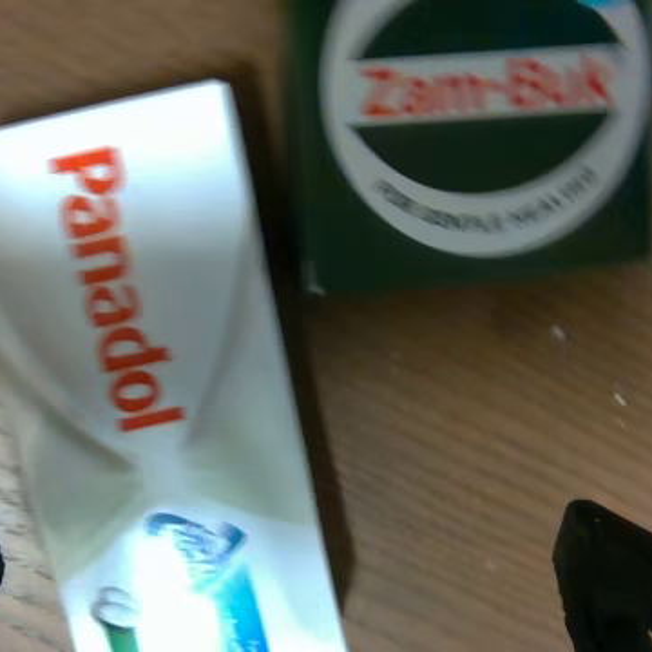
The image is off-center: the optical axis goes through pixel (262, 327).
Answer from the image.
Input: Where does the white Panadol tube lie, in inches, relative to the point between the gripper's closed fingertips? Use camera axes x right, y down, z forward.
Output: -1.0, -2.2, 0.1
